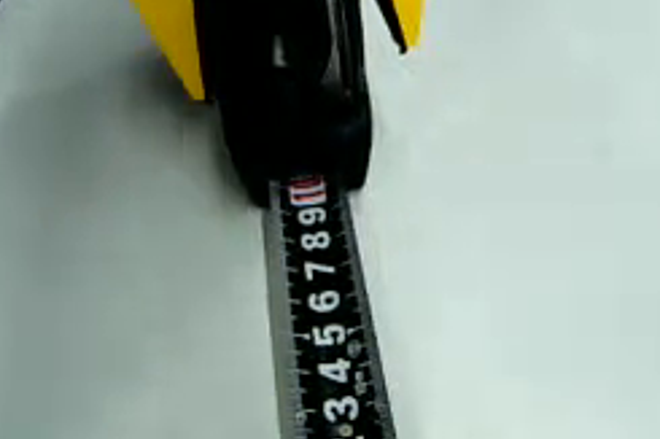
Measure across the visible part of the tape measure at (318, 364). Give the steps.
True size ≈ 2.5 cm
Edge pixels: (282, 372), (379, 351)
Apparent size = √((379 − 282)² + (372 − 351)²) = 99 px
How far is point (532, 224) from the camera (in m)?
0.173
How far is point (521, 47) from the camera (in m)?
0.233
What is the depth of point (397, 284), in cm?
16.2
